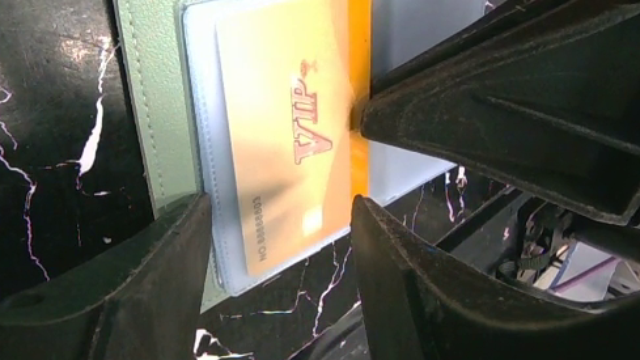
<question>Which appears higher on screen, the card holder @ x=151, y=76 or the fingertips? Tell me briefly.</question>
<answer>The card holder @ x=151, y=76 is higher in the photo.</answer>
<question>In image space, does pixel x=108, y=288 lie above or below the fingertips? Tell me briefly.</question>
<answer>In the photo, pixel x=108, y=288 is below the fingertips.</answer>
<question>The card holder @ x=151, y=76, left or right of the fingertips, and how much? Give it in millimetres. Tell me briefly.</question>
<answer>The left/right gap between the gripper fingers and the card holder @ x=151, y=76 measures 32 mm left.</answer>
